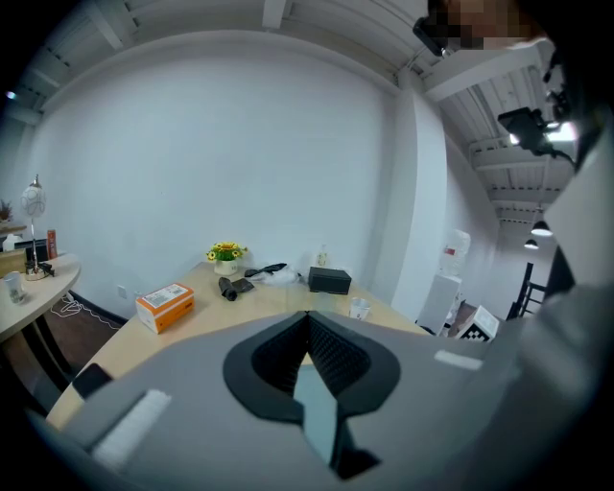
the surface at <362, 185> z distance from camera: 41 inches
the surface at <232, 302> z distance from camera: 19 inches
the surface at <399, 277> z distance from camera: 38 inches
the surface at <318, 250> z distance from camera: 36 inches
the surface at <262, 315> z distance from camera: 18 inches
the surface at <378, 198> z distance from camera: 43 inches
